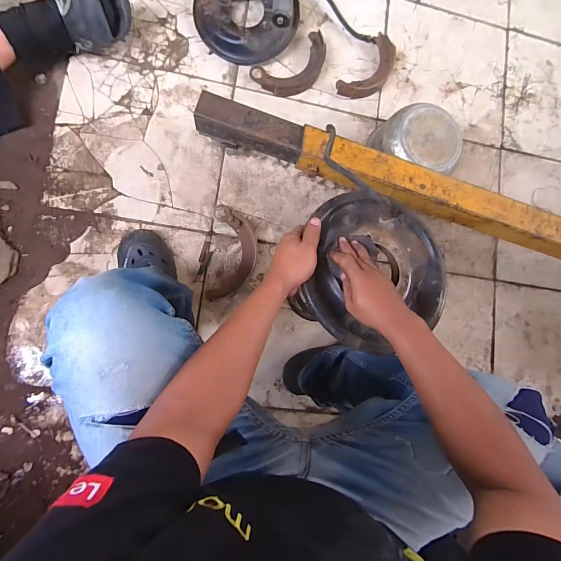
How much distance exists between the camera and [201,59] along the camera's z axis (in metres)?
0.850

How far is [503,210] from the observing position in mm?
750

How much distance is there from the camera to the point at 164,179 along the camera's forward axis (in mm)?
801

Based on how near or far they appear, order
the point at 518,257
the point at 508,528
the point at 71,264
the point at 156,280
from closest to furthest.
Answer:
the point at 508,528 < the point at 156,280 < the point at 71,264 < the point at 518,257

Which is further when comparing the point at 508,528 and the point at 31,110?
the point at 31,110

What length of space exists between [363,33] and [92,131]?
0.790 metres

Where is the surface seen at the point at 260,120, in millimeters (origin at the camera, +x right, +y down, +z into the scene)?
(-42, -341, 687)

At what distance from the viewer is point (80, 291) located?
1.055ft

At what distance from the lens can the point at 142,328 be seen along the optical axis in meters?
0.326

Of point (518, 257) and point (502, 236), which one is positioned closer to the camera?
point (502, 236)

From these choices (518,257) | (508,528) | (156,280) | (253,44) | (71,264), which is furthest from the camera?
(518,257)

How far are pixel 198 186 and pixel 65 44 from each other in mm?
435

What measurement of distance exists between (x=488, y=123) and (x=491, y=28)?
32.6cm

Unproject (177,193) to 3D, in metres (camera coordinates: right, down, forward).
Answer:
(-0.256, -0.217, 0.803)

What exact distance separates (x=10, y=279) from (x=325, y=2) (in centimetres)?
109.0

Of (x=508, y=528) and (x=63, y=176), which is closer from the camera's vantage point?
(x=508, y=528)

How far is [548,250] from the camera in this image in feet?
2.539

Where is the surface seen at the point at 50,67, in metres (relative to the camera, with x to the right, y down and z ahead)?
(-0.555, -0.514, 0.782)

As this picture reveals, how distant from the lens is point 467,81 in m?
0.963

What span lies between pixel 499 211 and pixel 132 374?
82.3 centimetres

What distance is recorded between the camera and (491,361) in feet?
2.917

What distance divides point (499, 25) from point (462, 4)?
0.444ft

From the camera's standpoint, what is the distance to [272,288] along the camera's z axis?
1.430 feet
